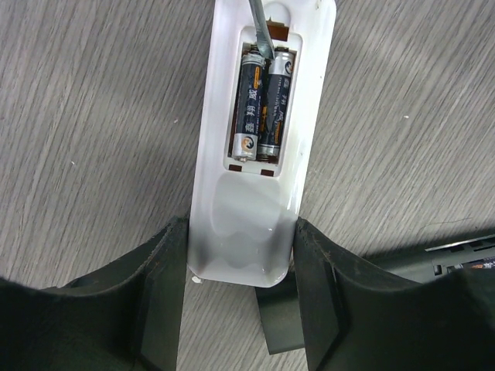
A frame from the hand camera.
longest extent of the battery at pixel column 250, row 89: 0.05 metres
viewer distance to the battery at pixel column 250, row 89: 0.12 metres
